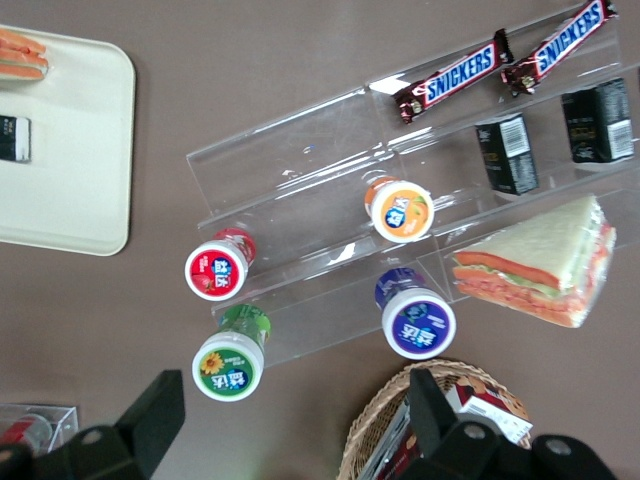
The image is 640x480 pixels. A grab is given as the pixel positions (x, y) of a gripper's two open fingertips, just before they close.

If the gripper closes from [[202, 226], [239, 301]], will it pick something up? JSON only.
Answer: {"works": true}

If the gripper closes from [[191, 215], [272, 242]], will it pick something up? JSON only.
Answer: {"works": false, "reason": "slips"}

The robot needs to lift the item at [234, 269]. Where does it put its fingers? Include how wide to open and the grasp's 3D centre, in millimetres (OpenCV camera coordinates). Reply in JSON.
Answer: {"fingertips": [[193, 238], [252, 288]], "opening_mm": 76, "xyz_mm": [-100, 23, 380]}

